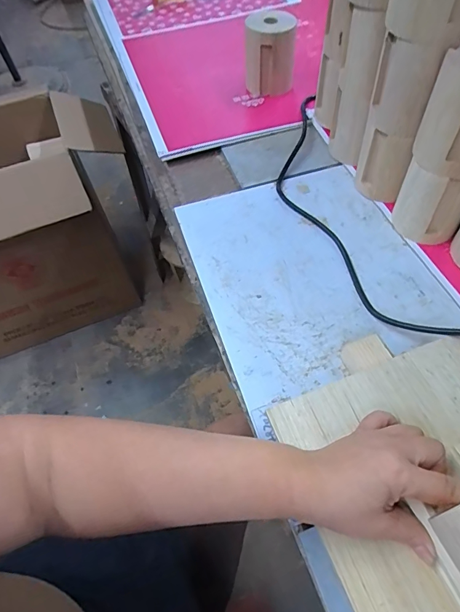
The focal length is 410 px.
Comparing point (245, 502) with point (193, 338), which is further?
point (193, 338)

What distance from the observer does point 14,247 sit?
90.3 cm

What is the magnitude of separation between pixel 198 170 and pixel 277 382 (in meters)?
0.356

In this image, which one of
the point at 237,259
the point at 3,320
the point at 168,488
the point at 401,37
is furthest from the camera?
the point at 3,320

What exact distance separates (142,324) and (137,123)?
70.3 centimetres

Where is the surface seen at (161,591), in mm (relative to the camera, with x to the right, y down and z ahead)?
(-66, 278, 403)

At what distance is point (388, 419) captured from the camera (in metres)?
0.327

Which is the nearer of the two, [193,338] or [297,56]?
[297,56]

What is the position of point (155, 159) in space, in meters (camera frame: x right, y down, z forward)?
(-0.115, -0.227, 0.629)

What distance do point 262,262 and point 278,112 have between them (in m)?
0.331

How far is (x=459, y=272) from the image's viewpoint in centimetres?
46.8

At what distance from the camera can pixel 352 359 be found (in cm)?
38.3

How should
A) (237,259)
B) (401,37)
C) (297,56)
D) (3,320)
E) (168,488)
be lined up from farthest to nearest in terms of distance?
(3,320), (297,56), (237,259), (401,37), (168,488)

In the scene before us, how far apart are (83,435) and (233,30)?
3.007 feet

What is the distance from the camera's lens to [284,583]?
87.1 centimetres

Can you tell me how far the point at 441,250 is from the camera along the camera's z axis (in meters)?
0.485

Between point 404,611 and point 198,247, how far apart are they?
1.295ft

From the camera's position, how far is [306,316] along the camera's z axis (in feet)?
1.450

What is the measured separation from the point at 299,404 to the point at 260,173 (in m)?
0.355

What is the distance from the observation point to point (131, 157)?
0.937m

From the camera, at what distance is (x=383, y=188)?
51.3 cm

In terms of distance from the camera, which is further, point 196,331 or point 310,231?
point 196,331

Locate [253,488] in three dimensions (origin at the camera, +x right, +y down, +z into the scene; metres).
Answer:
(0.016, 0.122, 0.274)
